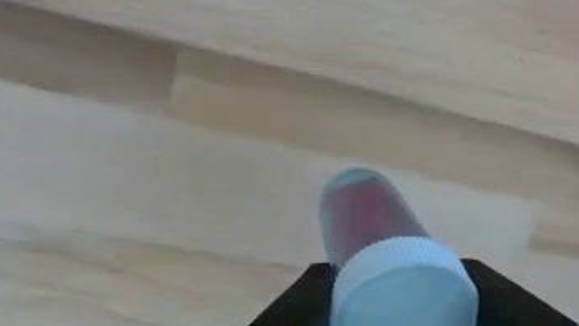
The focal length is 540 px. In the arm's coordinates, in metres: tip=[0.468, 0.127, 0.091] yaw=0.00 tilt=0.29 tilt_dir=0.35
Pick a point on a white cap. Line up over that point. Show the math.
White cap: at (404, 290)
Spot straight below the gripper: (390, 289)
Offset right in the picture ≈ -0.007 m, after correcting for the viewing angle (in raw pixels, the point is right of the landing spot)
Offset up in the picture ≈ 0.011 m
Picture right, in the arm's axes = (cos(yaw), sin(yaw)) = (cos(0.00), sin(0.00)) = (1.000, 0.000)
Picture up, in the arm's axes = (-sin(yaw), cos(yaw)) = (0.000, 1.000)
Move = offset right × picture right + offset up × picture up = -0.007 × (1.000, 0.000) + 0.011 × (0.000, 1.000) = (-0.007, 0.011) m
Goal = tip + move = (0.468, 0.127) + (-0.007, 0.011) = (0.461, 0.138) m
Length of the move = √((-0.007)² + 0.011²) = 0.013 m
Already lined up (within 0.02 m)? 0.013 < 0.02, so yes
